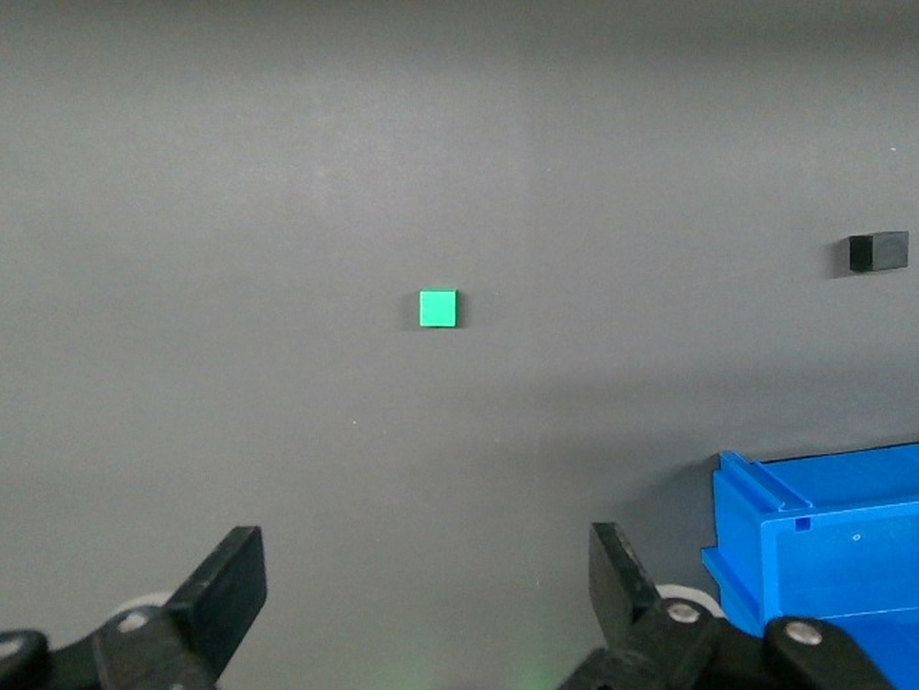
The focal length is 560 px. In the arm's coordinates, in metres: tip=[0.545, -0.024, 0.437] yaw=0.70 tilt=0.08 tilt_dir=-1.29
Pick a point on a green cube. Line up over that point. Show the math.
Green cube: at (435, 302)
Going straight down, the gripper lands at: (467, 344)
Gap right in the picture: about -0.031 m
Gap up in the picture: about 0.047 m
Picture right, in the arm's axes = (cos(yaw), sin(yaw)) = (cos(0.70), sin(0.70)) = (0.765, 0.644)
Picture up, in the arm's axes = (-sin(yaw), cos(yaw)) = (-0.644, 0.765)
Move = gap right * picture right + gap up * picture up = -0.031 * (0.765, 0.644) + 0.047 * (-0.644, 0.765) = (-0.054, 0.016) m
Goal = tip + move = (0.545, -0.024) + (-0.054, 0.016) = (0.491, -0.008) m
Distance to move = sqrt((-0.054)^2 + 0.016^2) = 0.056 m
Lined up already (within 0.02 m)? 0.056 >= 0.02, so no
